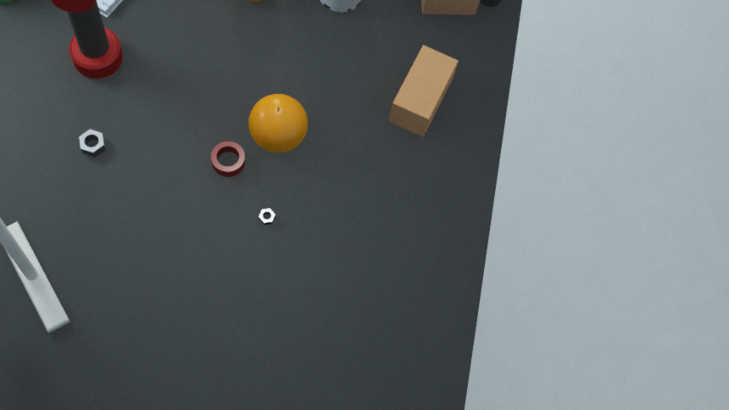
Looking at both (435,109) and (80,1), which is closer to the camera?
(80,1)

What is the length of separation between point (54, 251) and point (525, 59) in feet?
4.455

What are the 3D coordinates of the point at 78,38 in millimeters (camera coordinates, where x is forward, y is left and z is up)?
(1379, 398, 232)

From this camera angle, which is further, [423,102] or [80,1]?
[423,102]

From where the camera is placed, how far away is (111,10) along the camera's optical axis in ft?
4.897

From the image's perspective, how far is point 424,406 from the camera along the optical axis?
51.29 inches

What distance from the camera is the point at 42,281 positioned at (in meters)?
1.312

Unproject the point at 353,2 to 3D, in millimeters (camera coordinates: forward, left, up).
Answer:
(1505, 16, 308)

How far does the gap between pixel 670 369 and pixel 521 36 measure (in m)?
0.848

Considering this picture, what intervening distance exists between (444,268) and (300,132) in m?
0.275

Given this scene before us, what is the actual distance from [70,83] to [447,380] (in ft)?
2.256

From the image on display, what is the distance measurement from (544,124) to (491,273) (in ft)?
1.287

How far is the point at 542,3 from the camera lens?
2424 mm

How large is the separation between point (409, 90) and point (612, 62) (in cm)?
110.8

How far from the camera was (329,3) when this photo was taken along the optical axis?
150.8 centimetres

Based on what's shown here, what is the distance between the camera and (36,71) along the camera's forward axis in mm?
1444

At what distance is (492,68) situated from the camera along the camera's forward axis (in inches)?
59.48

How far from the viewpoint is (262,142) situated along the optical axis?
138.0cm

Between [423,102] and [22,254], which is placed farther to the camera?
[423,102]

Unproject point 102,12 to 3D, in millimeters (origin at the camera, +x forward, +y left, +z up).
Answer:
(1486, 392, 289)

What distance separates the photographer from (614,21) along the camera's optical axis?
7.944 ft
